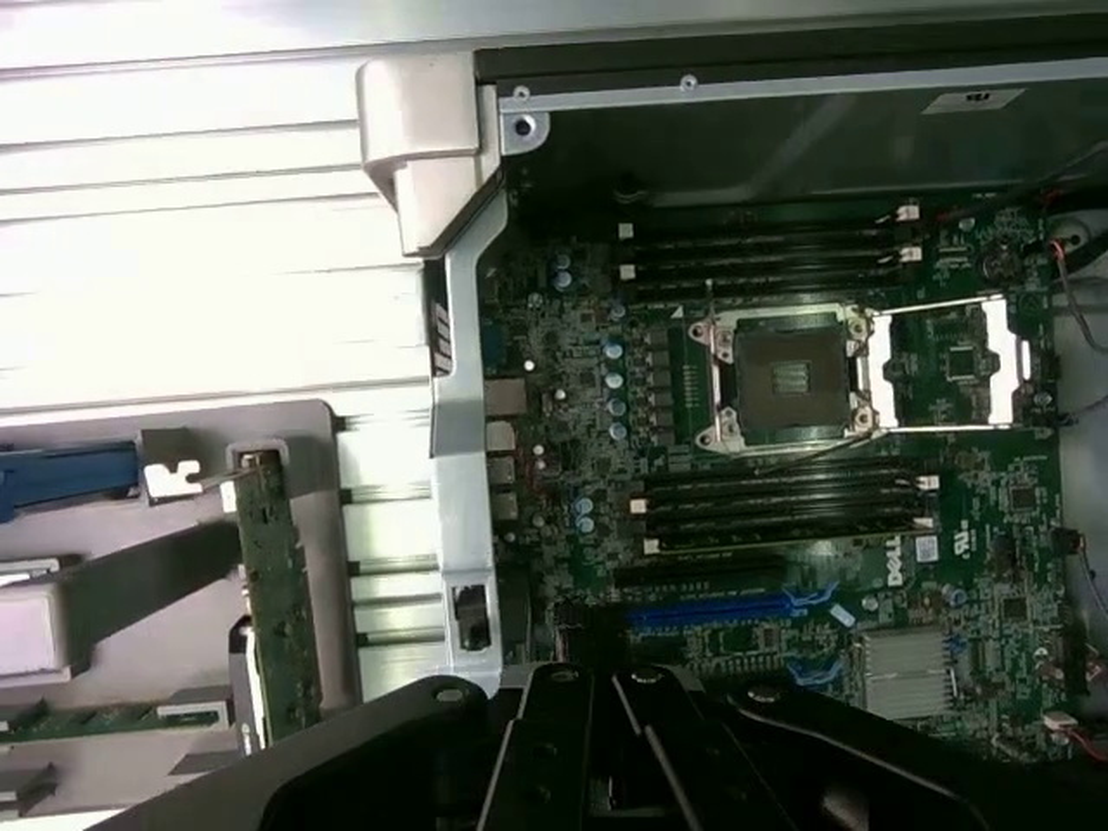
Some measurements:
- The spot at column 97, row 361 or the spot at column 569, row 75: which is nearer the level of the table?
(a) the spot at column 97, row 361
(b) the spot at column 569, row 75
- a
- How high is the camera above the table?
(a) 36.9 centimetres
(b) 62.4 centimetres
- a
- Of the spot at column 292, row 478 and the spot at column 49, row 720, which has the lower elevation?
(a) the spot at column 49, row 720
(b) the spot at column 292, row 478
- a
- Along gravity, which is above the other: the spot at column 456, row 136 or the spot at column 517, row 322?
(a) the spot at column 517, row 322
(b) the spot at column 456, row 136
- b
